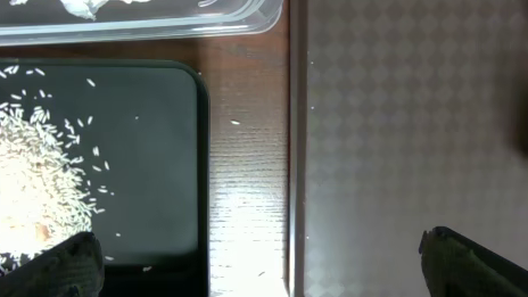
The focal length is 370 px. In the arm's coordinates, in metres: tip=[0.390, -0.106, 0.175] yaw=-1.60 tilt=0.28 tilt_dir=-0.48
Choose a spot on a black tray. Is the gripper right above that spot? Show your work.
Black tray: pixel (146, 102)
Where the gripper would land: (226, 114)
Gap right in the image ≈ -0.056 m
Gap up in the image ≈ 0.008 m
Image right, in the arm's axes = (cos(yaw), sin(yaw)) = (cos(-1.60), sin(-1.60)) = (-0.029, -1.000)
Image up, in the arm's axes = (-sin(yaw), cos(yaw)) = (1.000, -0.029)
Move = gap right · image right + gap up · image up = -0.056 · (-0.029, -1.000) + 0.008 · (1.000, -0.029) = (0.010, 0.056) m
Goal = tip + move = (0.390, -0.106) + (0.010, 0.056) = (0.400, -0.050) m
Distance to move = √(0.010² + 0.056²) = 0.057 m
Lined up (within 0.02 m)? 0.057 ≥ 0.02, so no
